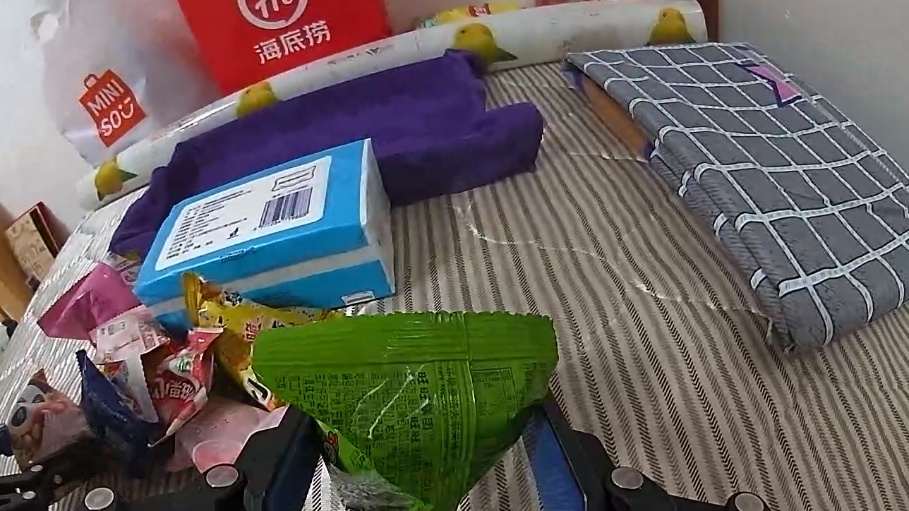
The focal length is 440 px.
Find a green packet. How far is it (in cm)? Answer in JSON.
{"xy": [418, 401], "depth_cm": 8.5}
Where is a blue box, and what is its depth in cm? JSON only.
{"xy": [296, 233], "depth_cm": 20.7}
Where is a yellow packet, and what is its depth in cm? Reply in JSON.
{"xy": [210, 306], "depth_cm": 19.5}
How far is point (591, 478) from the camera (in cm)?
7.3
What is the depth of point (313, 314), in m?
0.233
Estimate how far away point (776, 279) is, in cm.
15.2
